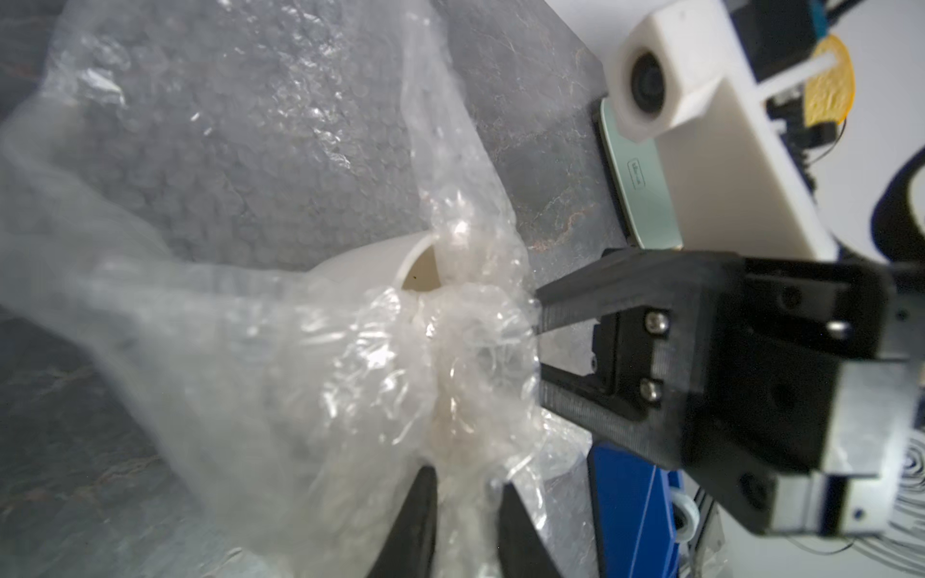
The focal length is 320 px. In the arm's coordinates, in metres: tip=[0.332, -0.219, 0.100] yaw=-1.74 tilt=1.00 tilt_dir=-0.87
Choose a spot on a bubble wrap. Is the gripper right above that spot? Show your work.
Bubble wrap: pixel (229, 135)
Spot straight below the gripper: (326, 434)
Offset right in the image ≈ -0.057 m
Offset up in the image ≈ 0.126 m
Image right, in the arm's axes = (cos(yaw), sin(yaw)) = (cos(-1.74), sin(-1.74)) = (-0.168, -0.986)
Image up, in the arm's axes = (-sin(yaw), cos(yaw)) = (0.986, -0.168)
Move = offset right × image right + offset up × image up = -0.057 × (-0.168, -0.986) + 0.126 × (0.986, -0.168) = (0.134, 0.035) m
Target = tip + move = (0.332, -0.219) + (0.134, 0.035) = (0.466, -0.184) m
Distance to move = √(0.134² + 0.035²) = 0.138 m
Lined up (within 0.02 m)? 0.138 ≥ 0.02, so no
